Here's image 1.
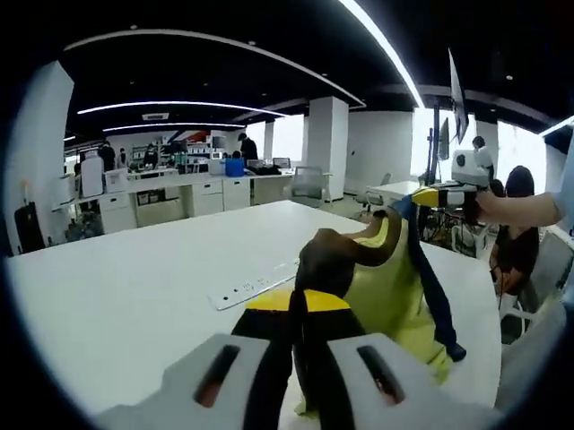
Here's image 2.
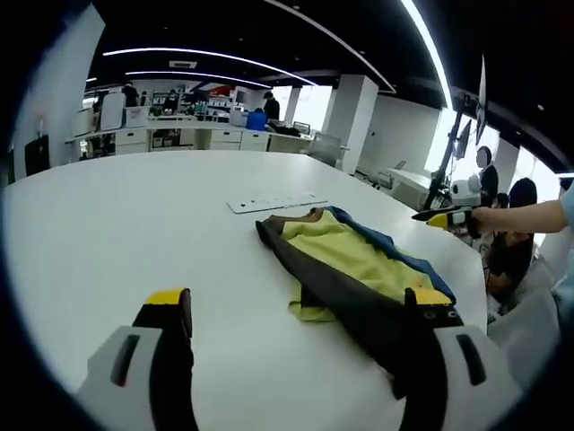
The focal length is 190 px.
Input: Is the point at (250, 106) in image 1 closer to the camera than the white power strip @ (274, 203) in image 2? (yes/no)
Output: no
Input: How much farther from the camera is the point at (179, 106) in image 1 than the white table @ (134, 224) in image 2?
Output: 3.72 m
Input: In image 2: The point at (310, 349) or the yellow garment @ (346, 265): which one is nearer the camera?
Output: the point at (310, 349)
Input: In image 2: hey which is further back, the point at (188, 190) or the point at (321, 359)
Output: the point at (188, 190)
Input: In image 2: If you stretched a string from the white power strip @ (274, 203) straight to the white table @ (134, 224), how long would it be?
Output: 0.33 m
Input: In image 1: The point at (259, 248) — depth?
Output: 0.59 m
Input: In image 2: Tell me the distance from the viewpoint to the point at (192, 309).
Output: 0.18 m
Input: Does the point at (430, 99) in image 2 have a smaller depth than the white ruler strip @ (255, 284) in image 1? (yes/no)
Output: no
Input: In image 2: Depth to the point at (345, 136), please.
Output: 3.97 m
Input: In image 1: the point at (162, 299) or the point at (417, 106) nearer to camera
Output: the point at (162, 299)
